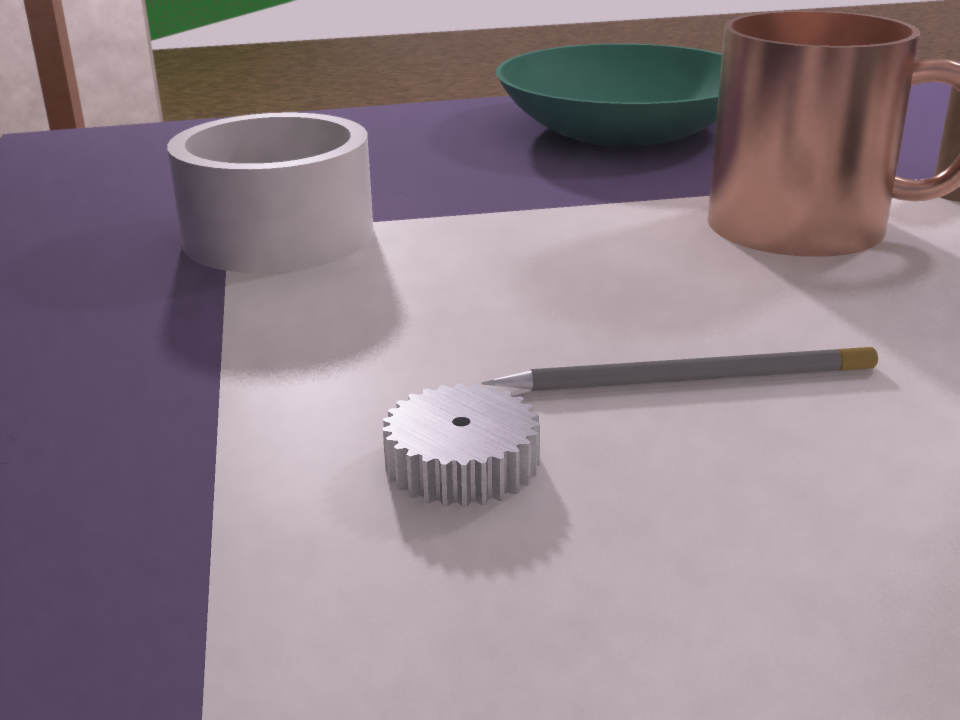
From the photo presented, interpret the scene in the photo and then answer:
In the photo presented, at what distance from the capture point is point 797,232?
1.599ft

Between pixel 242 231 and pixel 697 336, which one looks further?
pixel 242 231

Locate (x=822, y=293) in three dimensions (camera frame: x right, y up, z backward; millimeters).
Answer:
(144, 28, -456)

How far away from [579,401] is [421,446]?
0.075 meters

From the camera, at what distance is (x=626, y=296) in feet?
1.496

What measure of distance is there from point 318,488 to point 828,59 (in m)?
0.281

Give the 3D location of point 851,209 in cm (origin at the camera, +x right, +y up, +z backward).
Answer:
(16.6, 6.7, -48.3)

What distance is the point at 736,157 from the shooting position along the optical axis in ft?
1.614

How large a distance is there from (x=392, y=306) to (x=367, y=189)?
8.1 cm

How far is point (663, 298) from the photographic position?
0.454 meters

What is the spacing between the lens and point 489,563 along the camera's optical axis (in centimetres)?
30.0

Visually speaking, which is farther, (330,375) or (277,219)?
(277,219)

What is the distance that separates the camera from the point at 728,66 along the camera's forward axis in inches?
19.10

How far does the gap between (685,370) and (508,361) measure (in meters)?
0.066

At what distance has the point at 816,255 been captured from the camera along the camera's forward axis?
491 mm

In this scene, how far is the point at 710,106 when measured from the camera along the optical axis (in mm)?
606

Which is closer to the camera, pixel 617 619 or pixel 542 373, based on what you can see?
pixel 617 619
